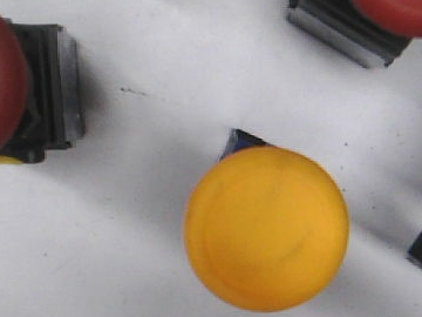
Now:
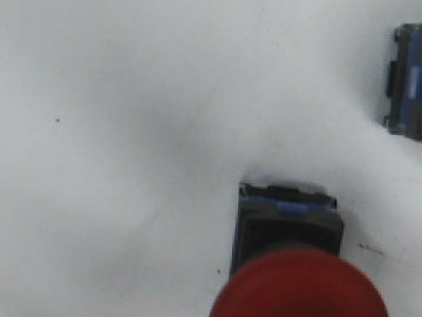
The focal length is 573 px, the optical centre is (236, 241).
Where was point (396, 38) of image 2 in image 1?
out of view
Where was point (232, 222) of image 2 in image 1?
out of view
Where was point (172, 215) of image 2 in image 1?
out of view
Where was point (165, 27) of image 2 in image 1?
out of view
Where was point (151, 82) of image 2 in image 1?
out of view
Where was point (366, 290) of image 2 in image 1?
out of view
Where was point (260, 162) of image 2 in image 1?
hidden
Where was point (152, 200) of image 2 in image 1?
out of view
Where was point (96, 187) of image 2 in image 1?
out of view
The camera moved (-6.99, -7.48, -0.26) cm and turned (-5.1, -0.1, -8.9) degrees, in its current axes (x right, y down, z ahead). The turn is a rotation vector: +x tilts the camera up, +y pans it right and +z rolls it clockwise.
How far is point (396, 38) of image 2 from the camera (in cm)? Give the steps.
Match in image 1: out of view, so can't triangulate
Depth: about 17.0 cm
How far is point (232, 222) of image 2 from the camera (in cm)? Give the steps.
Match in image 1: out of view, so can't triangulate
Depth: about 18.9 cm
